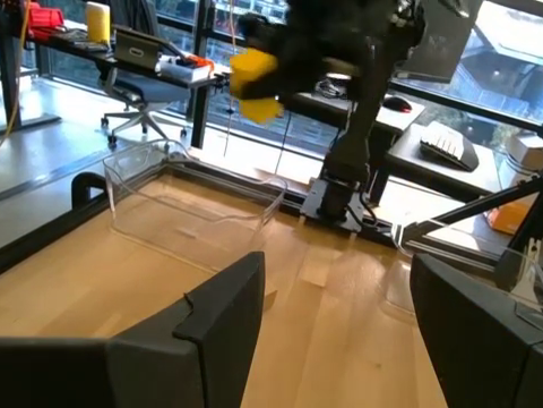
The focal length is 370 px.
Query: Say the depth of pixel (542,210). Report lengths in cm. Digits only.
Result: 61.2
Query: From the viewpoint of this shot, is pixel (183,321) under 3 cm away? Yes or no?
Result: no
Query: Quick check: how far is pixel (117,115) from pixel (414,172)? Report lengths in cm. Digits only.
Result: 306.3
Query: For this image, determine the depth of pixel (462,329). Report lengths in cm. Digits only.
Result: 7.2
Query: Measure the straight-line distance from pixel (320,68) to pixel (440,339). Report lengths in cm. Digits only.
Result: 35.3
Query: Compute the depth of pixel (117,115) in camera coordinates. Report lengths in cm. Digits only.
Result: 342.7
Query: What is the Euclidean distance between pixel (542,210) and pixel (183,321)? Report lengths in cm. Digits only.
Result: 74.3
